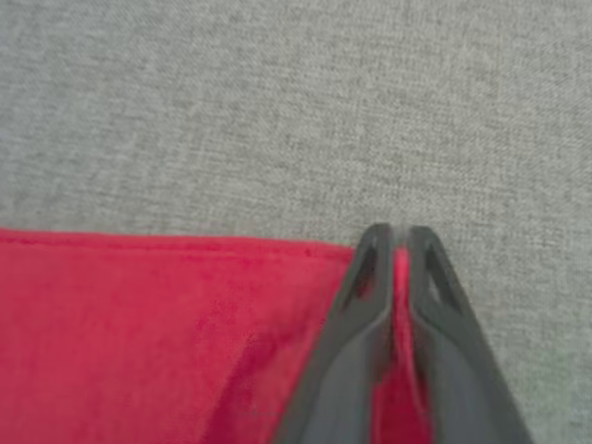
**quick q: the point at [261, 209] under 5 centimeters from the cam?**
no

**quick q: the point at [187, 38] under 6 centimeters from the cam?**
no

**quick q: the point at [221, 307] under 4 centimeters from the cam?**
no

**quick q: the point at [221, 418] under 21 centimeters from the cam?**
yes

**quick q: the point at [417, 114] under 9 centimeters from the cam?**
no

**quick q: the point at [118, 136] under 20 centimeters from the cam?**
yes

